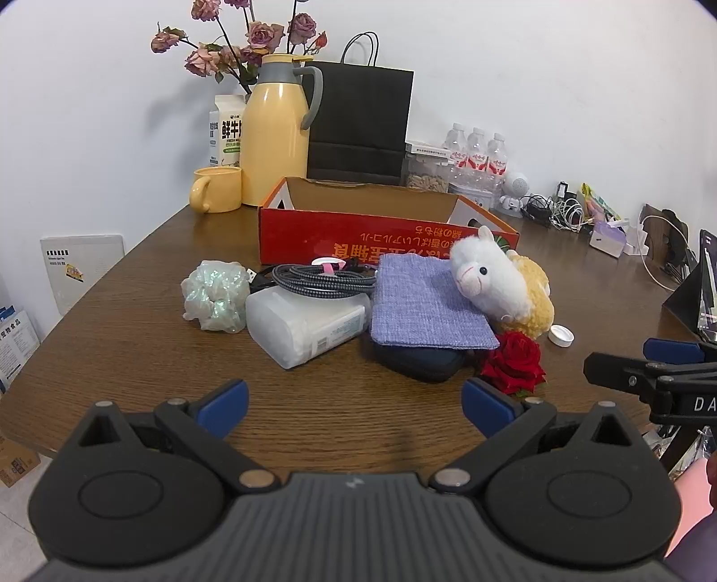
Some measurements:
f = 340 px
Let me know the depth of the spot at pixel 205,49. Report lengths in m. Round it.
0.48 meters
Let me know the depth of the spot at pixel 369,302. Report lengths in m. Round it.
0.28 meters
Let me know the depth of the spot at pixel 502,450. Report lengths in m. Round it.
0.07 meters
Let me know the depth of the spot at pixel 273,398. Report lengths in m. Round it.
0.22 meters
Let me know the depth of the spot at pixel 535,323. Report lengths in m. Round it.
0.26 meters
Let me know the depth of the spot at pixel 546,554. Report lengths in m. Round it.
0.03 meters
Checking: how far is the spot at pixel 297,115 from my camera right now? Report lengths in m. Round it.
0.55 meters
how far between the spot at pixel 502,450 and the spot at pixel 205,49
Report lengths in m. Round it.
0.75 meters
